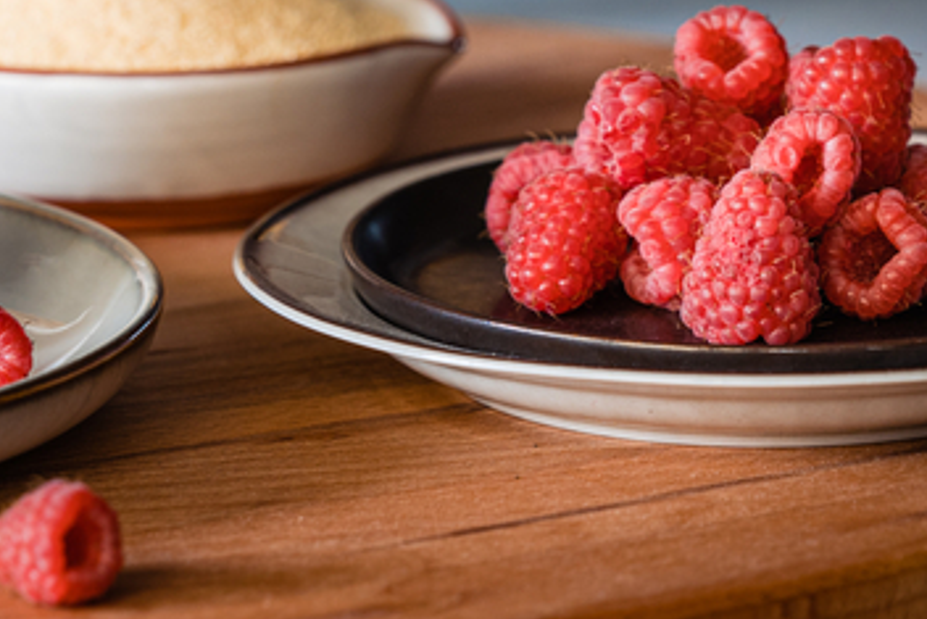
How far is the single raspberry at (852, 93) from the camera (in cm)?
109.0
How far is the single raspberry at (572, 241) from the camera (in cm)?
107.9
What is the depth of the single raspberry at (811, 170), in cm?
107.5
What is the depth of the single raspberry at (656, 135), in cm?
109.3
